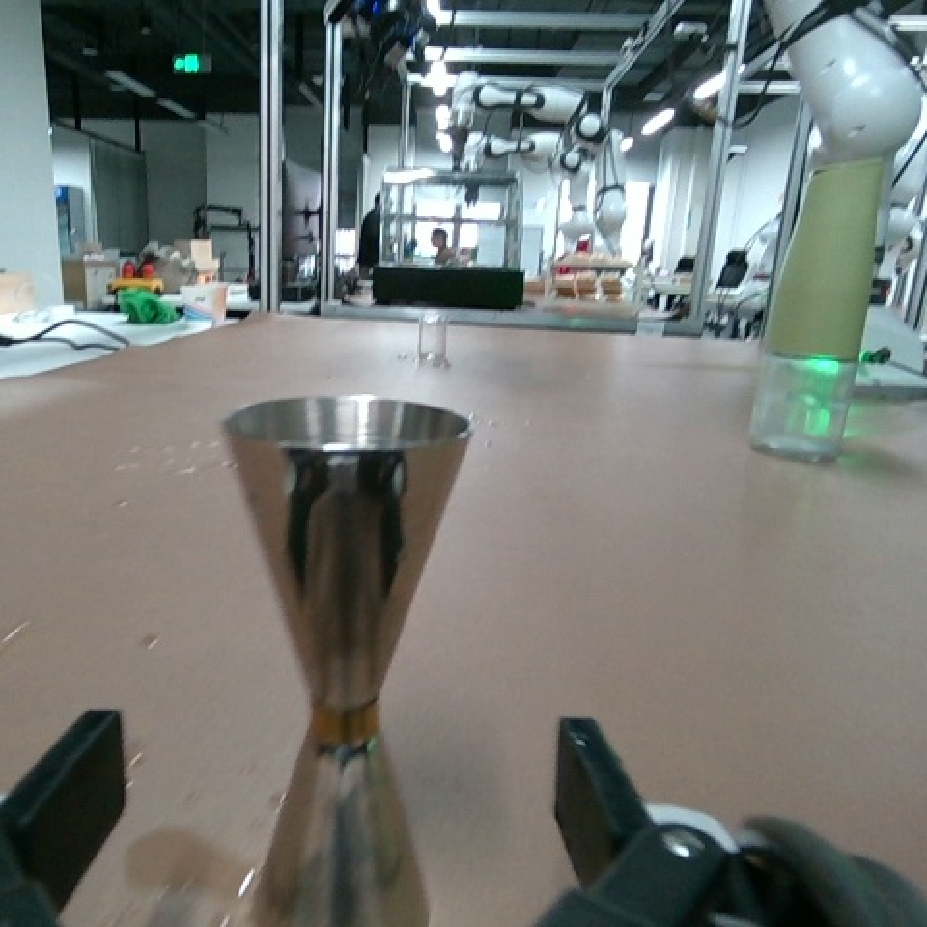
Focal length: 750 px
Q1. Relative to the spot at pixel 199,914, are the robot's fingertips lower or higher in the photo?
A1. higher

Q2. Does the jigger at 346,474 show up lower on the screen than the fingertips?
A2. no

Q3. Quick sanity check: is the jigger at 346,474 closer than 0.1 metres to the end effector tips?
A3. yes

